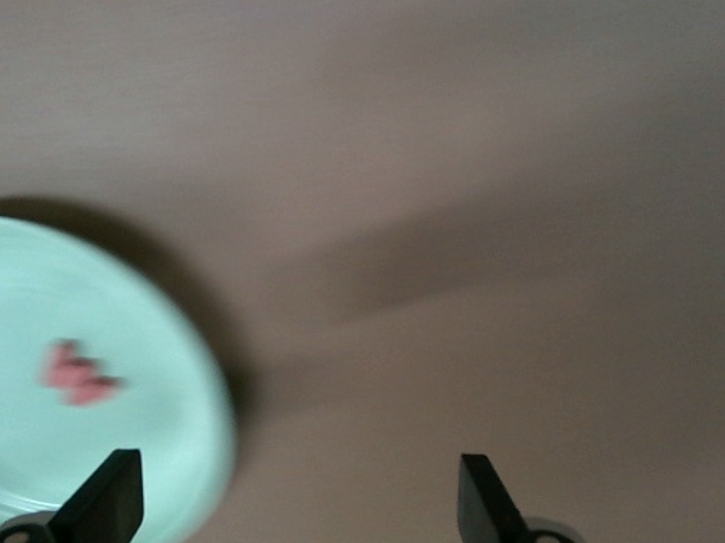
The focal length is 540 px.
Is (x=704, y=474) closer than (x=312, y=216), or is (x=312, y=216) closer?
(x=312, y=216)

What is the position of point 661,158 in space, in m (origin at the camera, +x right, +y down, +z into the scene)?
(0.126, -0.048, 0.232)

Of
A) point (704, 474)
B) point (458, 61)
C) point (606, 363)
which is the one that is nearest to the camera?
point (458, 61)

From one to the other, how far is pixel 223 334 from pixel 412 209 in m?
0.108

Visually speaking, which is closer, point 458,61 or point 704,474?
point 458,61

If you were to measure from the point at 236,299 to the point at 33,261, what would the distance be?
0.310 feet

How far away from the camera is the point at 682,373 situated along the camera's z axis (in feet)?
0.883

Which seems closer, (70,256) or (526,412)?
(70,256)

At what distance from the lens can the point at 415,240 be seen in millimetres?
243

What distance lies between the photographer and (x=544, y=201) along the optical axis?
0.238 m

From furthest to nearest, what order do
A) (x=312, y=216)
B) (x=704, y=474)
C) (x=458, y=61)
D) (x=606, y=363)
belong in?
(x=704, y=474)
(x=606, y=363)
(x=312, y=216)
(x=458, y=61)

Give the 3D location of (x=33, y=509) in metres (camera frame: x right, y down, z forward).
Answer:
(-0.185, 0.134, 0.289)

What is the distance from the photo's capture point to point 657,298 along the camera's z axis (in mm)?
255

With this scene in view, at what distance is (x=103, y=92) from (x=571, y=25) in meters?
0.191

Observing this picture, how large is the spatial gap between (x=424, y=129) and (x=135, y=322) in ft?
0.525

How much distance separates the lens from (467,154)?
0.755 ft

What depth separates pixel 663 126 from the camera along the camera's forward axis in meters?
0.228

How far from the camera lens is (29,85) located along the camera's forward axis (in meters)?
0.218

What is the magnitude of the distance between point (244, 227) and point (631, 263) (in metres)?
0.176

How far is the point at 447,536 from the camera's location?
307 millimetres

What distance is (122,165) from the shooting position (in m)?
0.230

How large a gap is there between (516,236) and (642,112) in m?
0.070

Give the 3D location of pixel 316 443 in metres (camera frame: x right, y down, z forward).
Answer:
(-0.024, 0.092, 0.283)
